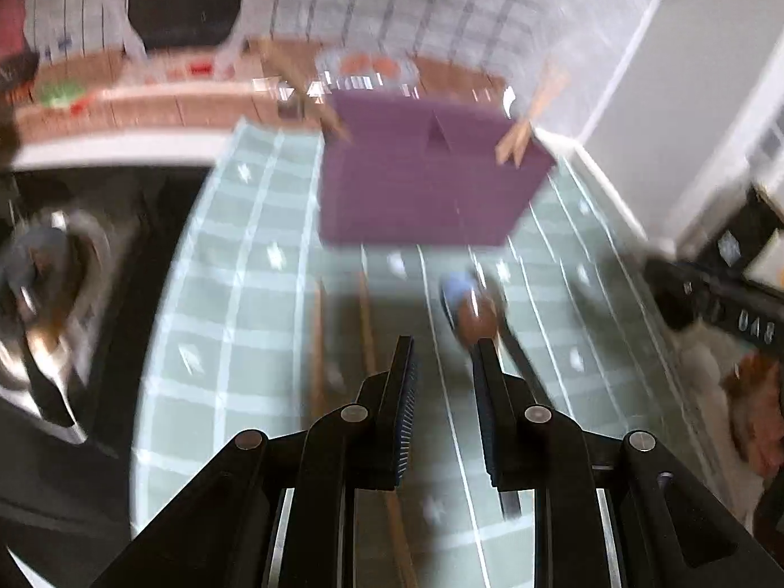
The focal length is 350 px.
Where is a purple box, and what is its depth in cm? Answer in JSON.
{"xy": [417, 175], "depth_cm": 24.3}
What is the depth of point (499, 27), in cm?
33.0
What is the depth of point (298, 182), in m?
0.319
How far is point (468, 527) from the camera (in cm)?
16.4
